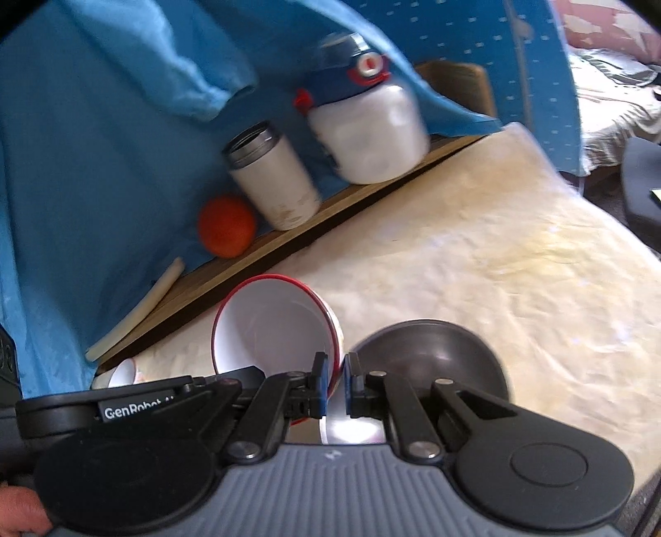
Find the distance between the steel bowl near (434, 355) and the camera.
Roughly 19cm.
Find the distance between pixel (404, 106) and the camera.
Roughly 25cm.
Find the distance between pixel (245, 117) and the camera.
Roughly 28cm.
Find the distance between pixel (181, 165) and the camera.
Roughly 29cm.
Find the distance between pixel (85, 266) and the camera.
Roughly 32cm.
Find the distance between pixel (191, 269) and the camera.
Roughly 38cm.
